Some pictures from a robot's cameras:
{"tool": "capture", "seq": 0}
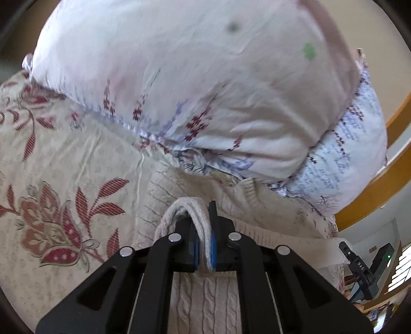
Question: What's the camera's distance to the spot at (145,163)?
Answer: The camera is 174 mm from the spot at (145,163).

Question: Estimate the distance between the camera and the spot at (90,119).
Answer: Depth: 156 mm.

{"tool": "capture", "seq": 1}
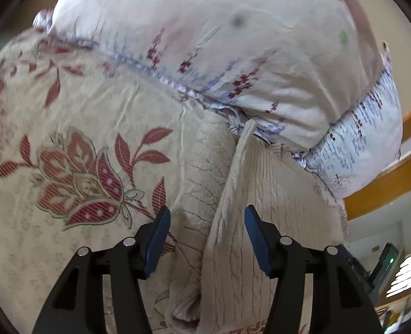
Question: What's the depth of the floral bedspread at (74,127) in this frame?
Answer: 101 mm, roughly.

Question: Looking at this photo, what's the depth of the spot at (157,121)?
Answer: 155 mm from the camera.

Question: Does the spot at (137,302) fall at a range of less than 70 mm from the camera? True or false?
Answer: True

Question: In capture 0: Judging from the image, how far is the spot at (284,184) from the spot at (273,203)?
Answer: They're about 54 mm apart.

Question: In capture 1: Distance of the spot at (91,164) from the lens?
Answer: The depth is 102 mm.

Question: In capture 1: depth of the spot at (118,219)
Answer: Somewhere near 99 mm.

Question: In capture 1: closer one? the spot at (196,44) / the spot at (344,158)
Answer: It looks like the spot at (196,44) is nearer.

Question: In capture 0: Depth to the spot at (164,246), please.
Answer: 70 mm from the camera.

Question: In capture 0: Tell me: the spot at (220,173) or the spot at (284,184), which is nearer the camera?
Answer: The spot at (220,173) is nearer the lens.

